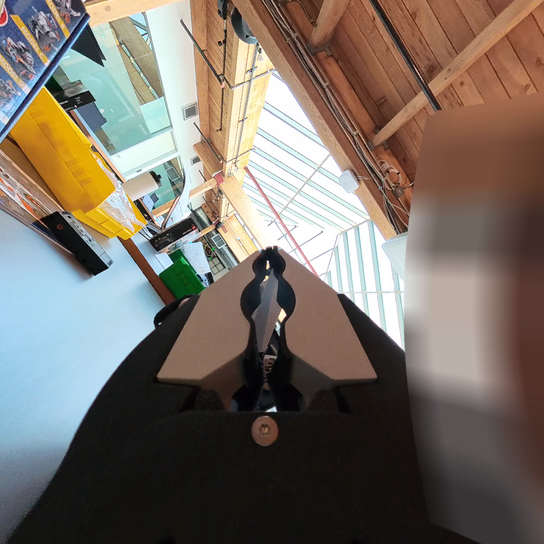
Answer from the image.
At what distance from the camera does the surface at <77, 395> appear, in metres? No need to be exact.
Roughly 0.20 metres.

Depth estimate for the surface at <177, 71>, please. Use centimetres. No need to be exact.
About 461 centimetres.

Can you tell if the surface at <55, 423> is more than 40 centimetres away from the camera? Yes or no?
no

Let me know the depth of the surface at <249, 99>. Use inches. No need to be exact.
Looks like 180 inches.

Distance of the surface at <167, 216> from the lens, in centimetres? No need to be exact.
Maybe 132 centimetres.

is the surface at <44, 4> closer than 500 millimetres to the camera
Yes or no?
yes

